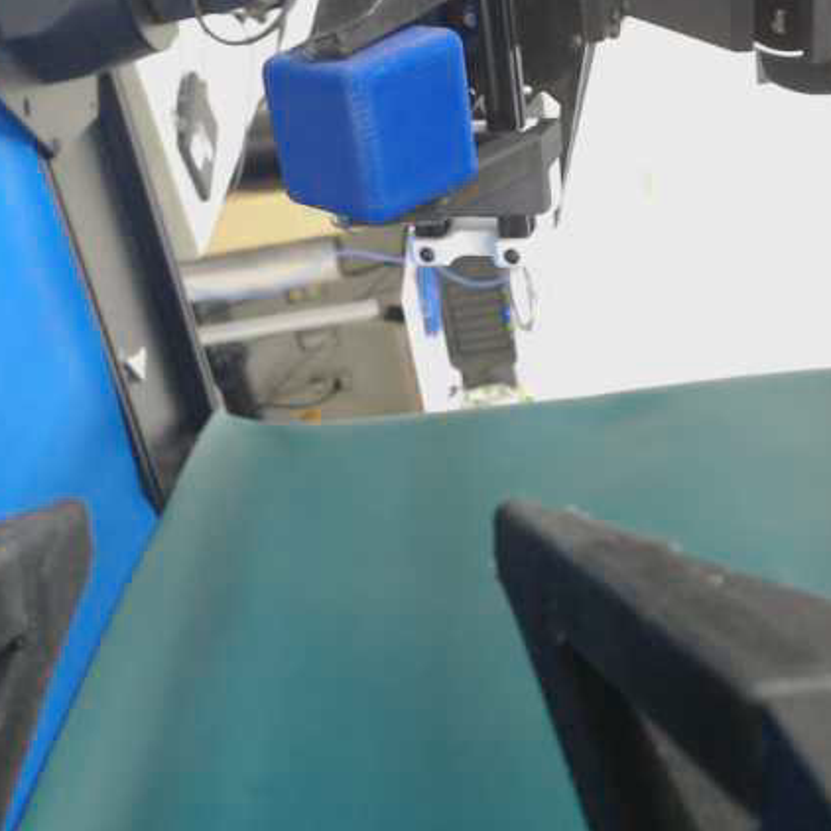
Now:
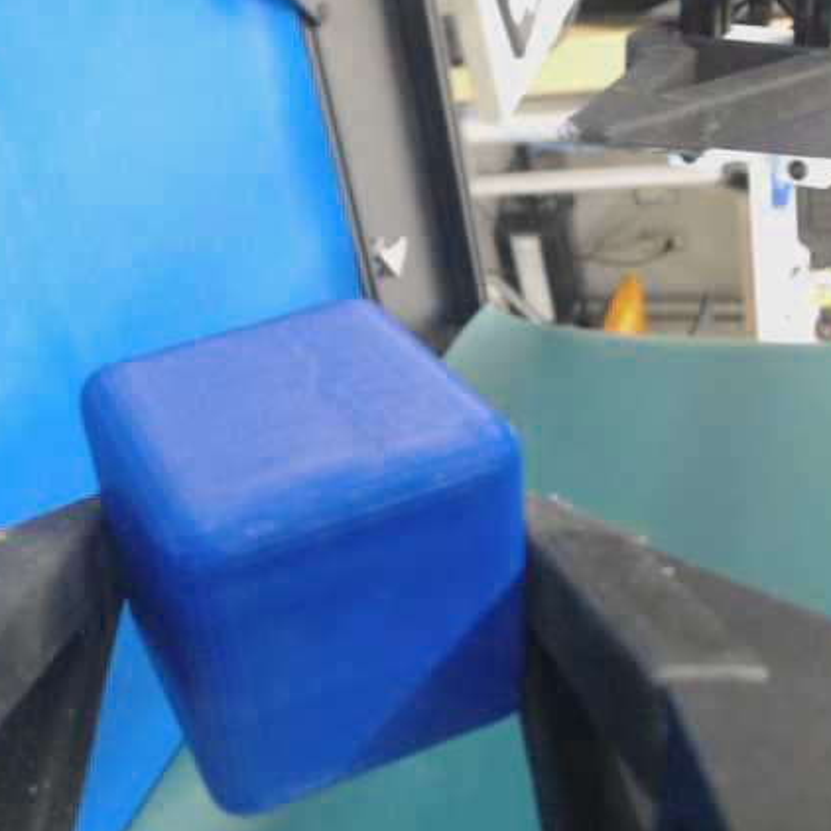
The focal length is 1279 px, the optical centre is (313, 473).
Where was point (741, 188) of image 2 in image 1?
[396, 319]
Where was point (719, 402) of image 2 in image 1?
[437, 462]
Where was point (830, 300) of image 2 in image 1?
hidden
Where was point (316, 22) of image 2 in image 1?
[50, 154]
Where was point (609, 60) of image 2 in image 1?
[268, 220]
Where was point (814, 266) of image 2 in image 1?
[467, 386]
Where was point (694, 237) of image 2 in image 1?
[357, 375]
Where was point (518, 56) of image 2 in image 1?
[204, 199]
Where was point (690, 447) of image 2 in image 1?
[421, 500]
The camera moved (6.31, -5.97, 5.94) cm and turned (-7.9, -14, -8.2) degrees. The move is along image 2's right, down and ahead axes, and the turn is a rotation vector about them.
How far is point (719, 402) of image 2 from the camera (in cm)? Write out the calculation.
Same point in image 1: (437, 462)
Lens distortion: small
Without the rotation = (437, 462) rotated by (7.9, 14, 8.2) degrees = (783, 321)
Parallax in y = 321 - 402 = -81 px
Pixels from centre = 321 - 473 = -152 px
Depth = (focal length * move down - pixels from centre * move ahead) / parallax = (1279 * (-5.97) - (-152) * 5.94) / (-81) = (-7635.63 - (-902.88)) / (-81) = -6732.75 / (-81) = 83.1 cm
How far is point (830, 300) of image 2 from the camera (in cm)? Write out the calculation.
Same point in image 1: hidden, so can't triangulate
Depth: about 270.8 cm
